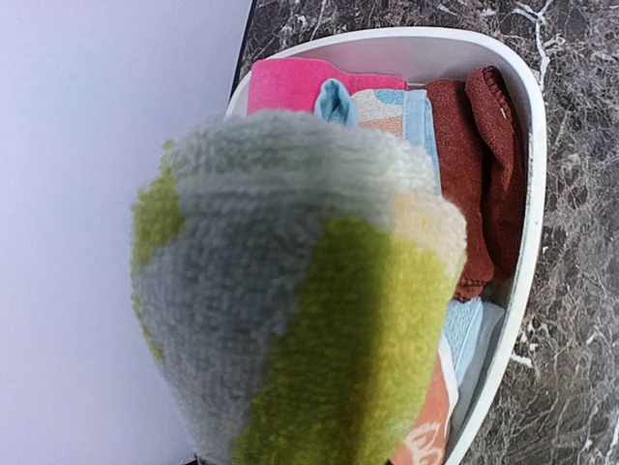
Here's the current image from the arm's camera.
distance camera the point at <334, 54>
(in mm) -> 243
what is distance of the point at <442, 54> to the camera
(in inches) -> 8
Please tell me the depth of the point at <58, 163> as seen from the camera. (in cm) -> 29
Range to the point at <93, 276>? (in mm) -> 353
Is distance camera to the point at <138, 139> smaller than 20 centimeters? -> No
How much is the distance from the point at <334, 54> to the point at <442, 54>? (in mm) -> 89
